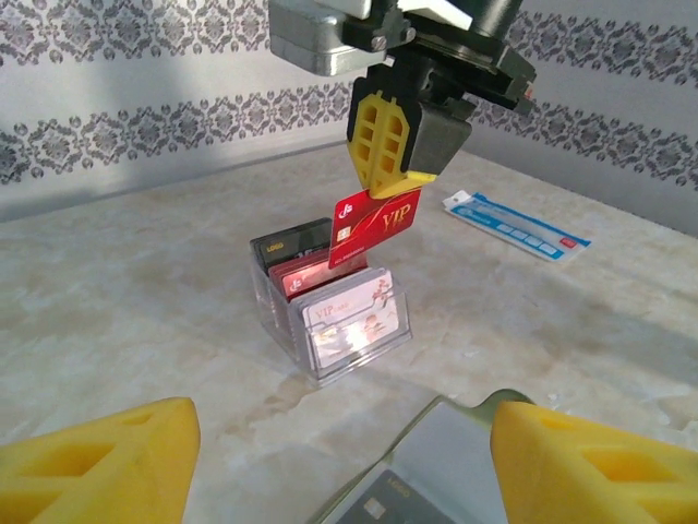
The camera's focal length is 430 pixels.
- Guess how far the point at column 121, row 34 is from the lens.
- Approximately 54.0 centimeters
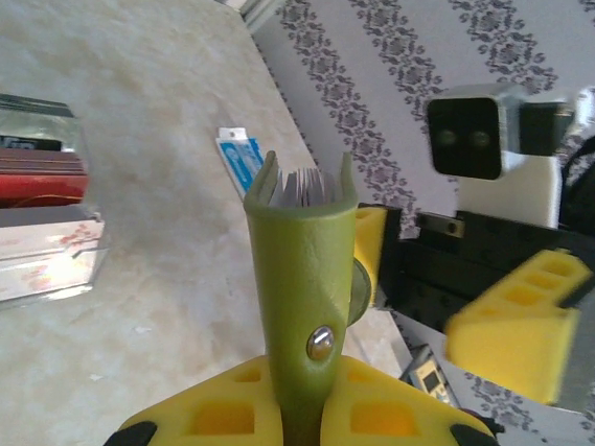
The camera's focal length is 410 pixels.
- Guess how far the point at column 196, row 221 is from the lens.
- Approximately 44.6 centimeters
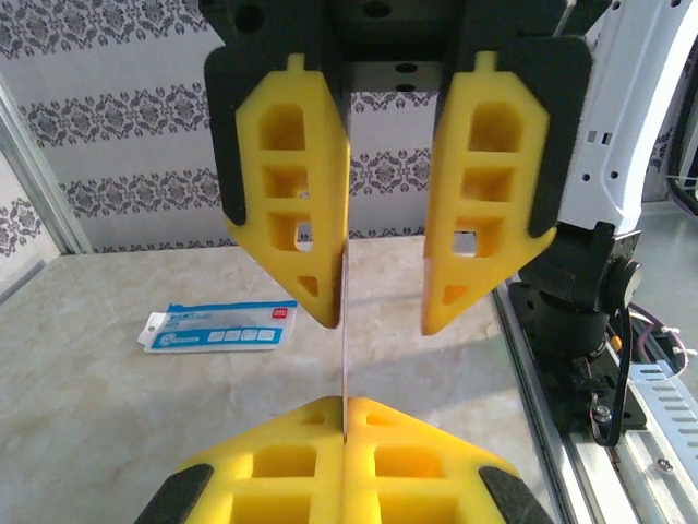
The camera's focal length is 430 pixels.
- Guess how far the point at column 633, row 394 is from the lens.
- Approximately 36.6 centimeters
